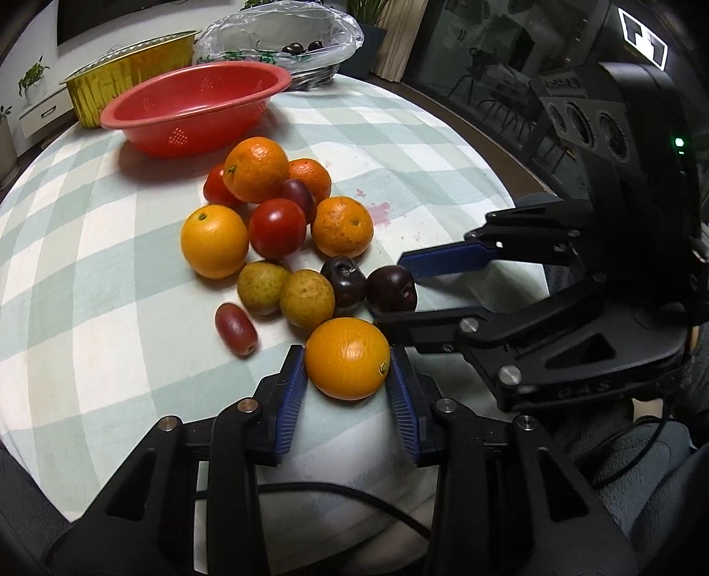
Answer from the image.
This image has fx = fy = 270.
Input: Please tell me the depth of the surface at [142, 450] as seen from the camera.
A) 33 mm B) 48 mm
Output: B
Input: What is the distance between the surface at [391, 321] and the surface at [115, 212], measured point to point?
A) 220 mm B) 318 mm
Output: A
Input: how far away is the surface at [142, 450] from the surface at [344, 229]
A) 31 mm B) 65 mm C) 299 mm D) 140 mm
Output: D
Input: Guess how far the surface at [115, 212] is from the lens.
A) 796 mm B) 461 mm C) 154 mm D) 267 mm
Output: C
